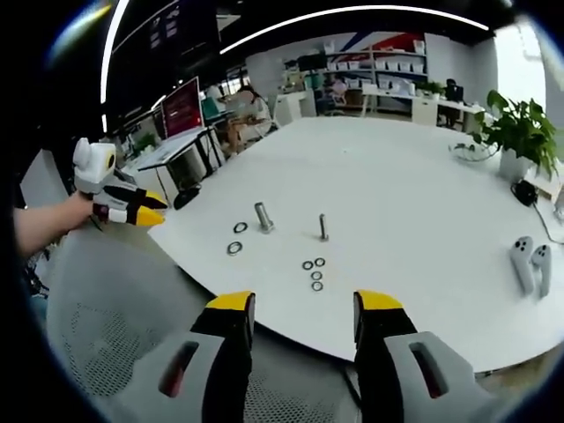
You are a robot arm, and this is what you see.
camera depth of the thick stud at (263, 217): 37.1 centimeters.
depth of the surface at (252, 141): 250.5 centimeters.
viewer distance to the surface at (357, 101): 417.7 centimeters.
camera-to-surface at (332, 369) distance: 17.3 centimeters.
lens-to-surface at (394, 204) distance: 38.1 centimeters.
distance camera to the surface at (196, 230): 44.5 centimeters.
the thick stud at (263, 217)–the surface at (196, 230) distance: 21.8 centimeters.
